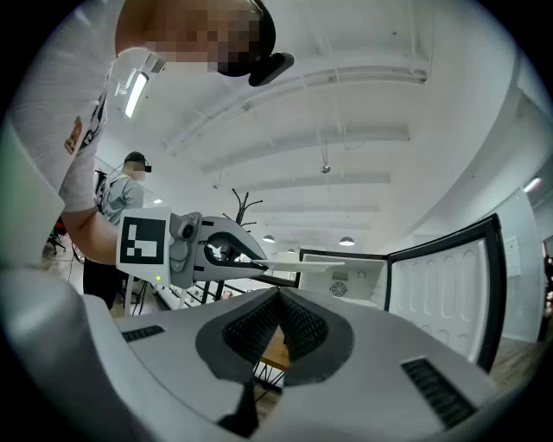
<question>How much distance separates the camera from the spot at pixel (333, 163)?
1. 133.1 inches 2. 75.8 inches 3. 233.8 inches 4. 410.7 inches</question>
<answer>1.</answer>
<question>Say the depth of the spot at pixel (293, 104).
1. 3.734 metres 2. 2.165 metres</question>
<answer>2.</answer>
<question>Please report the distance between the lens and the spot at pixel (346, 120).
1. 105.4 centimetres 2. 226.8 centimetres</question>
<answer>2.</answer>
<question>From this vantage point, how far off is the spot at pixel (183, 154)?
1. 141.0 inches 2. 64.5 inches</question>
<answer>1.</answer>
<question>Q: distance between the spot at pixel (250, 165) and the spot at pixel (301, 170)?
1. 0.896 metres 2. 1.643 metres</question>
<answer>2.</answer>
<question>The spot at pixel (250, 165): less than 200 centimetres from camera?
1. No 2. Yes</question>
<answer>1.</answer>
